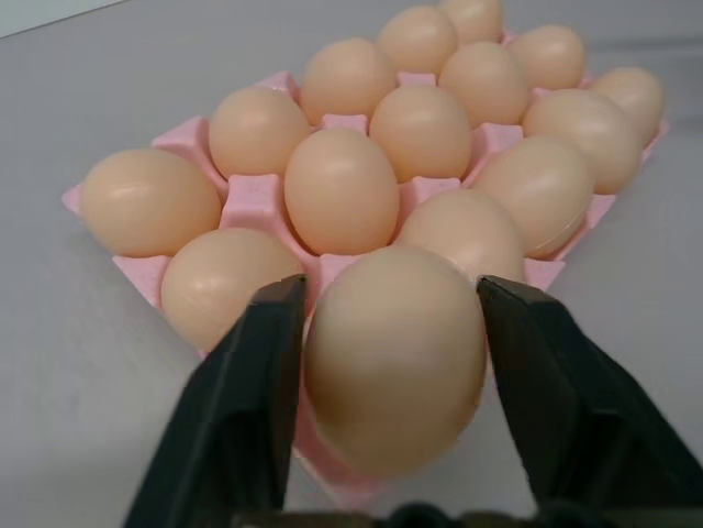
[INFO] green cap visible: no
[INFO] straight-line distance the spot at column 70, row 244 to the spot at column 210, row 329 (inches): 3.4
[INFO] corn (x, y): not in frame
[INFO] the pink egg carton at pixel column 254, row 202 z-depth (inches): 5.5
